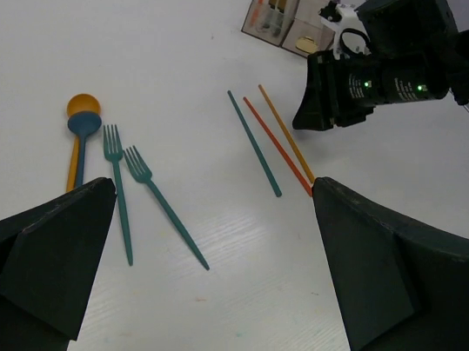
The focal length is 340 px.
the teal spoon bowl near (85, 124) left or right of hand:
left
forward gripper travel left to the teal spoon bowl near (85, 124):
21.3 centimetres
